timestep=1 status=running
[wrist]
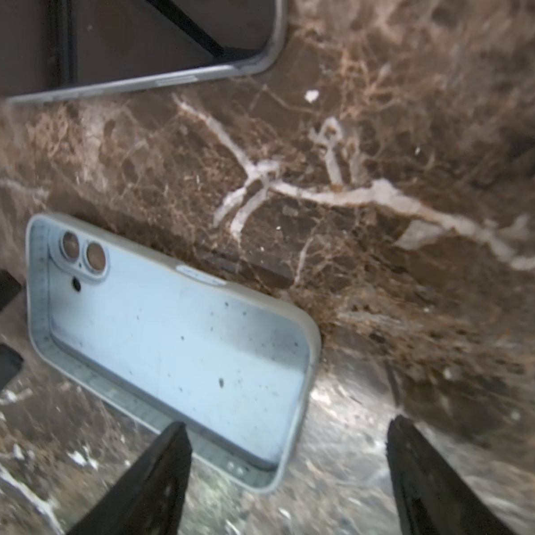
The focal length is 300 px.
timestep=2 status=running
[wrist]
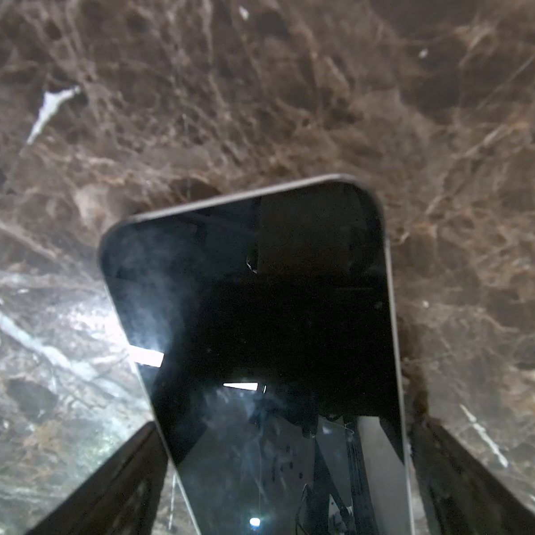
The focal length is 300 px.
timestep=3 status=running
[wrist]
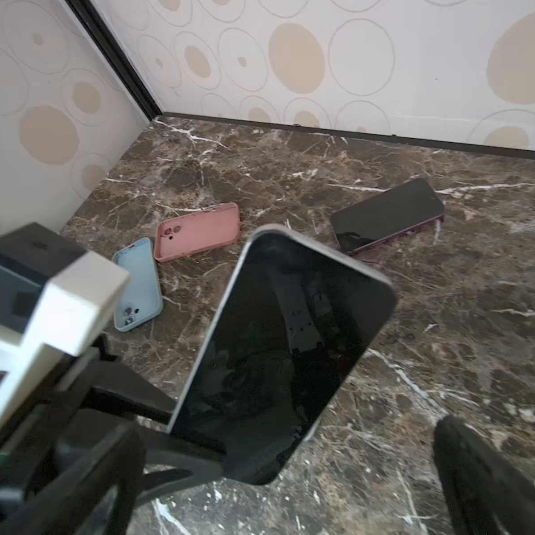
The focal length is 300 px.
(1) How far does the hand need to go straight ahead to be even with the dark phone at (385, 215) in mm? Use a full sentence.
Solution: Along the gripper's pointing direction, the dark phone at (385, 215) lies ahead of the fingertips by 336 mm.
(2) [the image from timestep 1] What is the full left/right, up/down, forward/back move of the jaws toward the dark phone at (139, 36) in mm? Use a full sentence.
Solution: Along the gripper's own axes, the dark phone at (139, 36) is offset from the fingertips by 55 mm to the left, 109 mm up and 76 mm forward.
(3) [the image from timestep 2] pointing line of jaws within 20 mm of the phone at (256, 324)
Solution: No
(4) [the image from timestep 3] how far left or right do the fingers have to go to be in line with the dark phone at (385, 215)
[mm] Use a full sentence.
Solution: Relative to the jaws, the side-to-side position of the dark phone at (385, 215) is 136 mm to the right.
